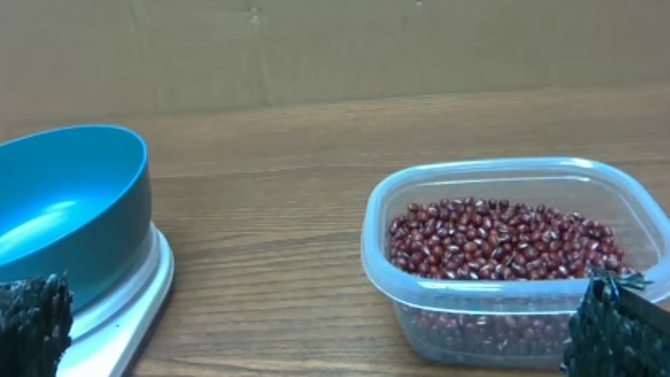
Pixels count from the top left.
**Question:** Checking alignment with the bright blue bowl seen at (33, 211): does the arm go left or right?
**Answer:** left

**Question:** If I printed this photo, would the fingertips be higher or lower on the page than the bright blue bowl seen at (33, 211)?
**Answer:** lower

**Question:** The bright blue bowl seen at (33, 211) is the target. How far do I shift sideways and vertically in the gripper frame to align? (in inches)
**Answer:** left by 9.0; down by 6.4

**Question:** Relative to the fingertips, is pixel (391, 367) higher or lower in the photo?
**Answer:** lower

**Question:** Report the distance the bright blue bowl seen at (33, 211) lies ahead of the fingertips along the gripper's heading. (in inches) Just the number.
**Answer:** 10.1

